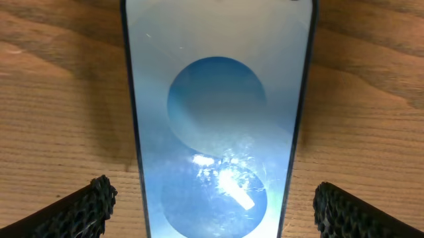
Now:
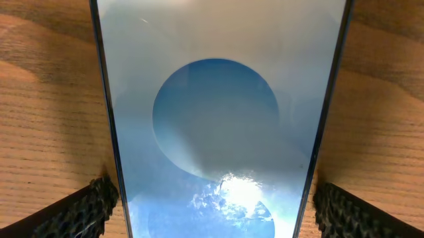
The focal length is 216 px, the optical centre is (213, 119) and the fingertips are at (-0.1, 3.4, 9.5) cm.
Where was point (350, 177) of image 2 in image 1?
[327, 154]
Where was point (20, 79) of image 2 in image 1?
[59, 76]
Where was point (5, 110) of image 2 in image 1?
[45, 102]
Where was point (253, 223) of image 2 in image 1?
[249, 193]
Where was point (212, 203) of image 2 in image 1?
[215, 177]
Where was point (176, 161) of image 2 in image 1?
[184, 141]
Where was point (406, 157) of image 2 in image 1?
[371, 136]
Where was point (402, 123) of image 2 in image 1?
[365, 107]
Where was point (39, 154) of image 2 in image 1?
[70, 139]
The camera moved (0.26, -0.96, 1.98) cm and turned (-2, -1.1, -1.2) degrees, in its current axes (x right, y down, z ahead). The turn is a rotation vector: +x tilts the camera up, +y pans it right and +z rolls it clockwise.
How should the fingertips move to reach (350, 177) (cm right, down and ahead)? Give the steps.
Match in image 1: (327, 154)
Lens distortion: small
With the camera's turn undone = (327, 154) rotated by (2, 1.1, 1.2) degrees = (331, 149)
Shift in y = 149 - 177 = -28 px
Pixels from centre = 149 - 119 = 30 px
Depth = (focal length · move down - pixels from centre · move ahead) / shift = (216 · (-0.96) - 30 · 1.98) / (-28) = (-207.36 - 59.4) / (-28) = -266.76 / (-28) = 9.5 cm
Right of the camera = (x - centre x) · depth / focal length = (350 - 213) · 9.5 / 216 = 6.0 cm
Down from the camera = (y - centre y) · depth / focal length = (177 - 119) · 9.5 / 216 = 2.6 cm
Offset = (right, down, depth) - fingertips = (6.0, 2.6, 9.5) - (-0.1, 3.4, 9.5) = (6.1, -0.8, 0.0) cm
Between the fingers? no
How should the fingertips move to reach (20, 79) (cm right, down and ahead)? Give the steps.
Match in image 1: (59, 76)
Lens distortion: small
With the camera's turn undone = (59, 76) rotated by (2, 1.1, 1.2) degrees = (65, 66)
Shift in x = 65 - 20 = 45 px
Pixels from centre = 65 - 213 = -148 px
Depth = (focal length · move right - pixels from centre · move ahead) / shift = (216 · 0.26 - (-148) · 1.98) / 45 = (56.16 - (-293.04)) / 45 = 349.2 / 45 = 7.8 cm
Right of the camera ≈ -7.1 cm
Down from the camera ≈ -1.5 cm
Offset = (right, down, depth) - fingertips = (-7.1, -1.5, 7.8) - (-0.1, 3.4, 9.5) = (-7.0, -4.9, -1.7) cm
Between the fingers? no
